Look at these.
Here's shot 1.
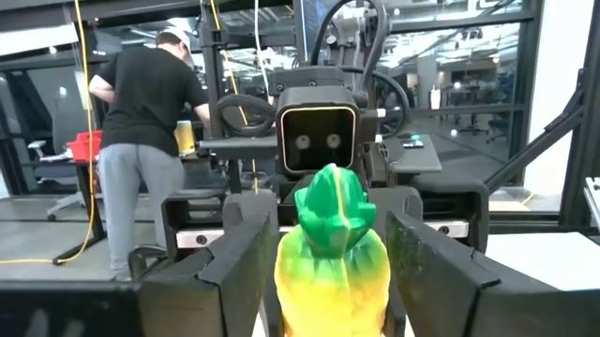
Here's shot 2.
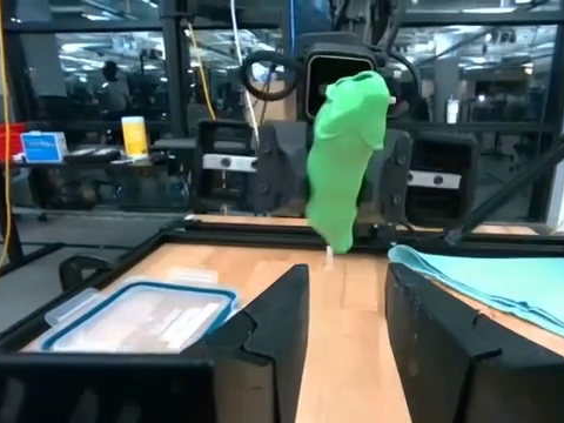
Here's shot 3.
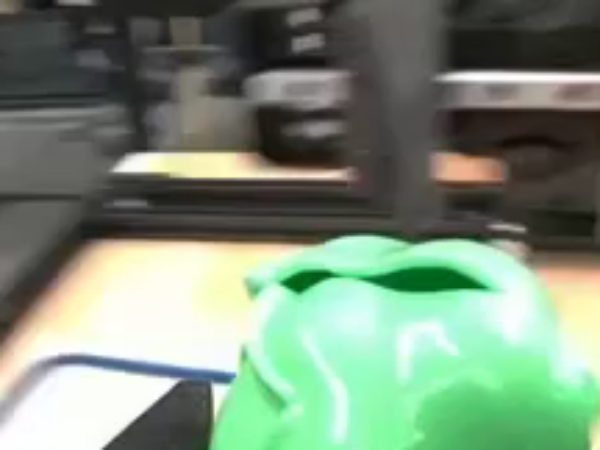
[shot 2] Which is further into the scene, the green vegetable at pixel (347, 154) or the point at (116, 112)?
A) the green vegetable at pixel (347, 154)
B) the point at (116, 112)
B
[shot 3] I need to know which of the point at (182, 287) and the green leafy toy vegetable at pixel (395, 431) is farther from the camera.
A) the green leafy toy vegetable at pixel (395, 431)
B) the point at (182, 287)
B
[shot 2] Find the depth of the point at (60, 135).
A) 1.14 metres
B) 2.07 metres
B
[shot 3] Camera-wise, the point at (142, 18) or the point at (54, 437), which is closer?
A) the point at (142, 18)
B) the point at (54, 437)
B
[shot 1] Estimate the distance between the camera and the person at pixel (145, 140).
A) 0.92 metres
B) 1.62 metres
B
